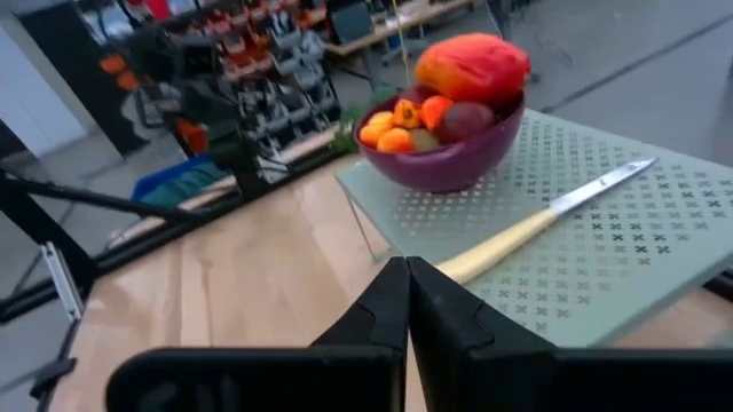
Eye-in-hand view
### What's the distance from my viewpoint to the point at <592, 184>? Tell me briefly.
0.3 meters or so.

### Is the point at <30, 135> nearer than 2 meters to the camera or not?
no

### Where along the depth axis is the point at <333, 206>, counting from the camera? Tell me briefly.
Close to 0.7 meters.

### Tell me if the point at <640, 49> is farther away than the point at <93, 183>.
no

